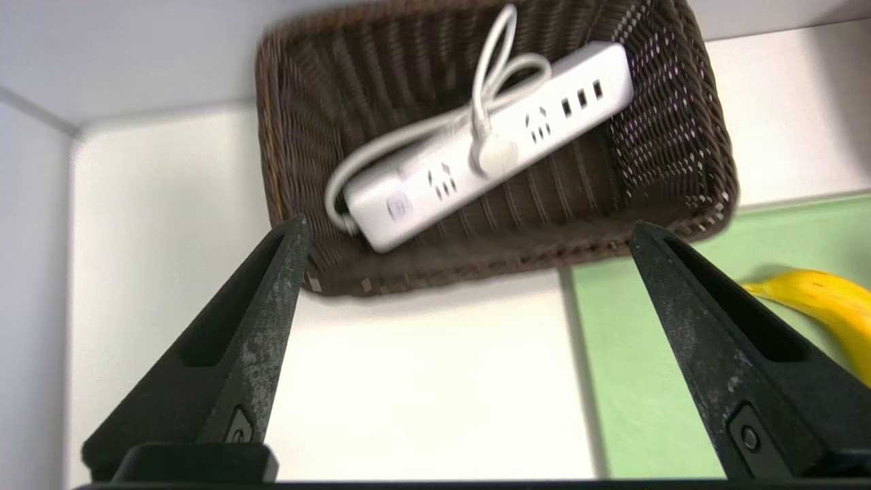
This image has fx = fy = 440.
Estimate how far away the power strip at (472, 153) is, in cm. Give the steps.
Actual size ≈ 23.8 cm
Opposite edges: (356, 222), (627, 63)
Size in pixels = √((627 − 356)² + (222 − 63)²) = 314 px
Depth = focal length × actual size ÷ size in pixels = 440 × 23.8 ÷ 314 = 33.4 cm
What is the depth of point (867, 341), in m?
0.321
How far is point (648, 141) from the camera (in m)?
0.335
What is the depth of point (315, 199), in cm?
32.4
